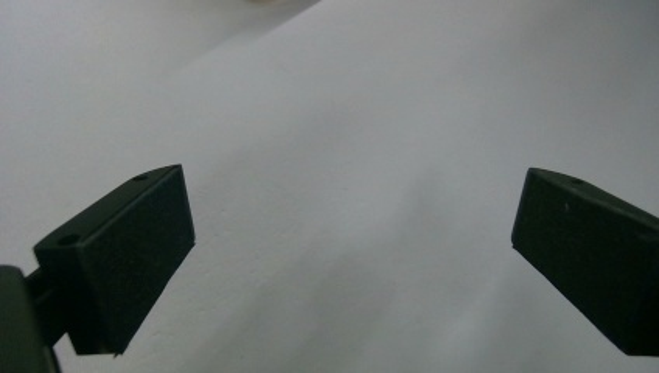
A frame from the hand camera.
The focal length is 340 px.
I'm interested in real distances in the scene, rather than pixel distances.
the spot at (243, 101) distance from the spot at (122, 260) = 14 centimetres
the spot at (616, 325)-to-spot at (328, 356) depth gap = 6 centimetres
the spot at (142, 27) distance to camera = 23 centimetres
